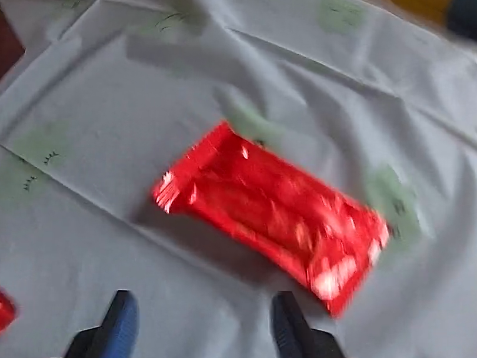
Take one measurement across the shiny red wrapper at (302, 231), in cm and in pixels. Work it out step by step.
Actual size ≈ 11.7 cm
Endpoints: (182, 156), (369, 273)
Size in pixels = √((369 − 182)² + (273 − 156)²) = 221 px
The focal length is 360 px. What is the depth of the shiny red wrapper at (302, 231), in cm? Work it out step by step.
Distance = focal length × actual size ÷ size in pixels = 360 × 11.7 ÷ 221 = 19.1 cm
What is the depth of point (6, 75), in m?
0.265
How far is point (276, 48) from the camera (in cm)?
24.8
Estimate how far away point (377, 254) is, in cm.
17.7
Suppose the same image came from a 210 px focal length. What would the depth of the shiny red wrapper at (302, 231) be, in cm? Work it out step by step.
Distance = focal length × actual size ÷ size in pixels = 210 × 11.7 ÷ 221 = 11.1 cm
